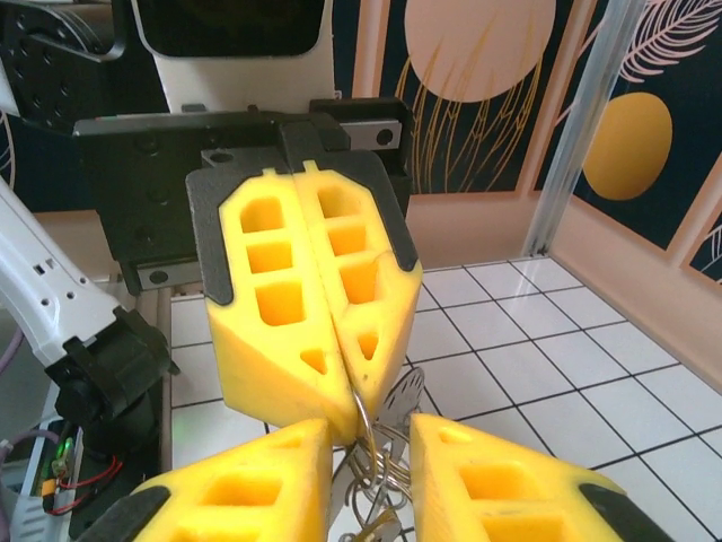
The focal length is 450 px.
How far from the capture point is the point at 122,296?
25.44 inches

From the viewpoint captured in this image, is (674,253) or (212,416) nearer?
(212,416)

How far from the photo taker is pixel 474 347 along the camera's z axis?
640 mm

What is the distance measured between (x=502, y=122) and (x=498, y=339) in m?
0.380

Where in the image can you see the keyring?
(367, 480)

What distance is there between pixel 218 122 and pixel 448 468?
10.6 cm

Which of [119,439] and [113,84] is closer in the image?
[113,84]

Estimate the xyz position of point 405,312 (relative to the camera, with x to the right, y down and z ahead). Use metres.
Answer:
(0.010, 0.008, 0.104)

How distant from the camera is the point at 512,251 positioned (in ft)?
3.096

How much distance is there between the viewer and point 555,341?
668mm

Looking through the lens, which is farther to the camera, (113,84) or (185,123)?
(113,84)

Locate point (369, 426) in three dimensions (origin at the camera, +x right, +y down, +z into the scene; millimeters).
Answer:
(2, 31, 92)

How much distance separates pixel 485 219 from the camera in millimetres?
877

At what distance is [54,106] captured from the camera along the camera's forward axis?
8.04 inches

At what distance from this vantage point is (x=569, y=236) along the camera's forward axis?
893 mm

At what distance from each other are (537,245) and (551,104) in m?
0.292

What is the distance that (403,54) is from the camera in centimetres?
65.1

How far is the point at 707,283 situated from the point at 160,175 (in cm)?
77.9
